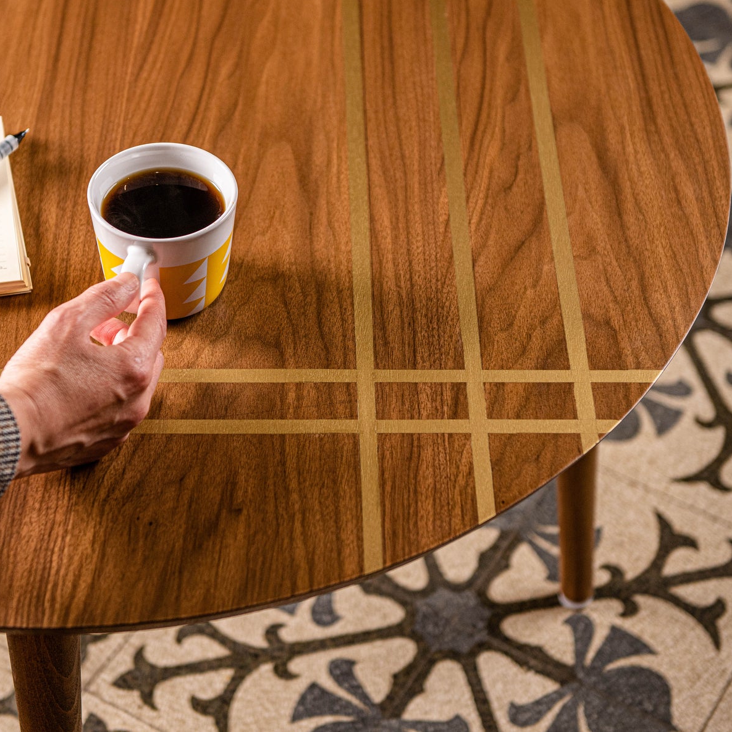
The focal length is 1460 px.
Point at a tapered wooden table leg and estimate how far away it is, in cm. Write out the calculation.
Location: (576, 531)
Opposite edges: (574, 606), (585, 454)
Size in the image = sqrt((585 - 574)^2 + (606 - 454)^2) = 152 px
Physical size: about 11.9 cm
Distance = focal length * physical size / size in the image = 1460 * 11.9 / 152 = 114.3 cm
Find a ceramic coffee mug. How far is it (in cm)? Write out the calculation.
Location: (172, 256)
Opposite edges: (136, 146), (199, 311)
Size in the image = sqrt((199 - 136)^2 + (311 - 146)^2) = 177 px
Physical size: about 9.7 cm
Distance = focal length * physical size / size in the image = 1460 * 9.7 / 177 = 80.0 cm
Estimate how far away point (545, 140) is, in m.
0.94
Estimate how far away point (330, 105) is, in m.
0.95
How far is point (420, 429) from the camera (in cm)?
80.2
